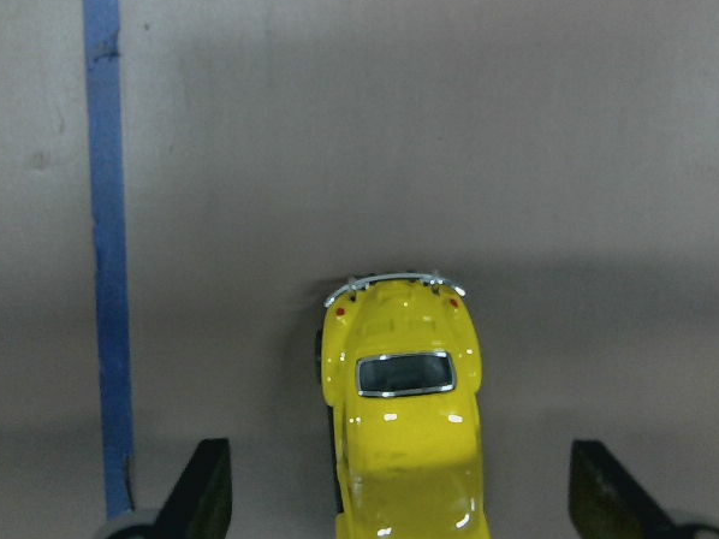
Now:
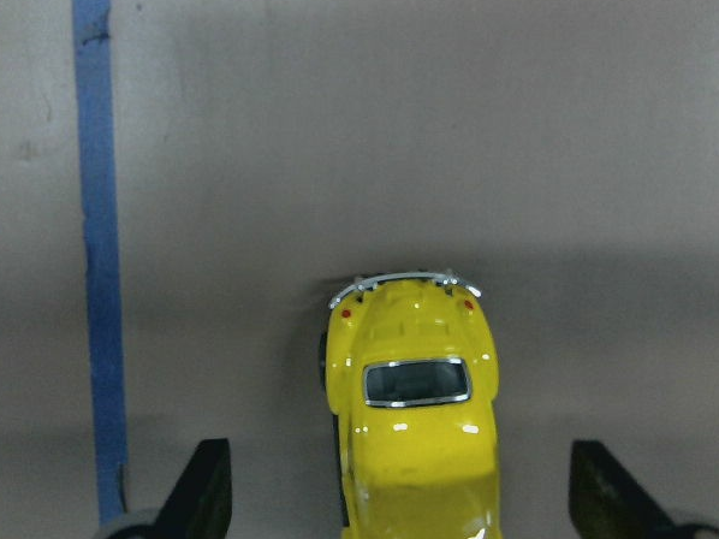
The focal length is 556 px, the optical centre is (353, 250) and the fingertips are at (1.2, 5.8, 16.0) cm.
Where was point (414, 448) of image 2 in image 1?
[403, 435]
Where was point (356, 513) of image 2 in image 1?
[350, 497]
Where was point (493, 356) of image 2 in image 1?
[477, 351]
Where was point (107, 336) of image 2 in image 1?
[115, 334]
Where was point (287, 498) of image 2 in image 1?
[285, 487]
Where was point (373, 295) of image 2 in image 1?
[365, 294]
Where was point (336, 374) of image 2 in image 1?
[331, 368]
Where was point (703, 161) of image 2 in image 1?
[670, 171]
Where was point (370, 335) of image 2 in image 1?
[363, 331]
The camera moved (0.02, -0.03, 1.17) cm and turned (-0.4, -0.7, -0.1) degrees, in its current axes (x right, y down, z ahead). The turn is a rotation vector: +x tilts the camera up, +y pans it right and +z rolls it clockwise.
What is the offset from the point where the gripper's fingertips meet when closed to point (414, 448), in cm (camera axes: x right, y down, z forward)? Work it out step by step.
Match in image 1: (403, 435)
Lens distortion: small
Without the rotation = (403, 435) rotated by (0.4, 0.7, 0.1) degrees = (409, 431)
Disparity in y = 431 - 448 = -17 px
Pixels from centre = 431 - 250 = 181 px
Depth = (focal length × move down - pixels from centre × move ahead) / disparity = (556 × (-0.03) - 181 × 1.17) / (-17) = (-16.68 - 211.77) / (-17) = -228.45 / (-17) = 13.4 cm
Right of the camera = (x - centre x) × depth / focal length = (414 - 353) × 13.4 / 556 = 1.5 cm
Down from the camera = (y - centre y) × depth / focal length = (448 - 250) × 13.4 / 556 = 4.8 cm
Offset = (right, down, depth) - fingertips = (1.5, 4.8, 13.4) - (1.2, 5.8, 16.0) = (0.3, -1.0, -2.6) cm
If I closed now, would that point be between the fingertips? maybe
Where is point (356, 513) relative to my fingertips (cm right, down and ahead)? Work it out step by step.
Match in image 1: (350, 497)
Lens distortion: small
Without the rotation = (350, 497) rotated by (0.4, 0.7, 0.1) degrees = (356, 492)
Disparity in y = 492 - 513 = -21 px
Pixels from centre = 492 - 250 = 242 px
Depth = (focal length × move down - pixels from centre × move ahead) / disparity = (556 × (-0.03) - 242 × 1.17) / (-21) = (-16.68 - 283.14) / (-21) = -299.82 / (-21) = 14.3 cm
Right of the camera = (x - centre x) × depth / focal length = (356 - 353) × 14.3 / 556 = 0.1 cm
Down from the camera = (y - centre y) × depth / focal length = (513 - 250) × 14.3 / 556 = 6.8 cm
Offset = (right, down, depth) - fingertips = (0.1, 6.8, 14.3) - (1.2, 5.8, 16.0) = (-1.1, 1.0, -1.7) cm
If I closed now, would that point be between the fingertips? yes
